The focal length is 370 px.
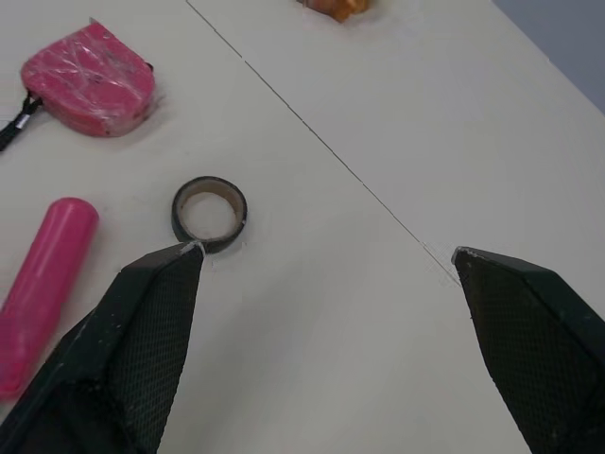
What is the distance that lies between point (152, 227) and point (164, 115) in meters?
0.074

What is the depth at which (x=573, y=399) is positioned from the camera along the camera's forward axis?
0.060 meters

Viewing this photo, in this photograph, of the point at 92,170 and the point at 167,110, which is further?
the point at 167,110

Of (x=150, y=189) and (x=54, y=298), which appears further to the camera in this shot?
(x=150, y=189)

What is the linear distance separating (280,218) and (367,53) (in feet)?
0.636

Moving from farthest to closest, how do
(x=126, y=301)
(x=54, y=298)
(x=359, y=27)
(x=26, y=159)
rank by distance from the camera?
(x=359, y=27), (x=26, y=159), (x=54, y=298), (x=126, y=301)

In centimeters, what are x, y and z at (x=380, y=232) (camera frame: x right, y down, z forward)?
(5.2, 0.0, 25.5)

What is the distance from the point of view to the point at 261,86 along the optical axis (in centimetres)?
26.3

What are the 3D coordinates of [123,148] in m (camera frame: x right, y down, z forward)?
(-0.101, -0.047, 0.204)

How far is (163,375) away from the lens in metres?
0.072

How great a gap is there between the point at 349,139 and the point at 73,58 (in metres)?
0.180

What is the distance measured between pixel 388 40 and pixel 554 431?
14.09 inches

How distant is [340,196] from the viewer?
0.253 m

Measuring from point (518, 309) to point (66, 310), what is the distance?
174 millimetres

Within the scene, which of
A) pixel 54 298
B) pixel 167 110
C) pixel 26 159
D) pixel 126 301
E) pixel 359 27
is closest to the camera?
pixel 126 301

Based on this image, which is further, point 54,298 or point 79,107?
point 79,107

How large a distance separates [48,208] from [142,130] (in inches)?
2.81

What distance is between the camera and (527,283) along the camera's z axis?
71 mm

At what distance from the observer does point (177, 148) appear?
21.6 centimetres

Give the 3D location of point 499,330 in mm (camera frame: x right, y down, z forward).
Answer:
(42, 21, 80)

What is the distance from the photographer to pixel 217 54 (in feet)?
0.847

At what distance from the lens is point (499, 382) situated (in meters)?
0.080

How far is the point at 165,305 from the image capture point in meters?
0.073
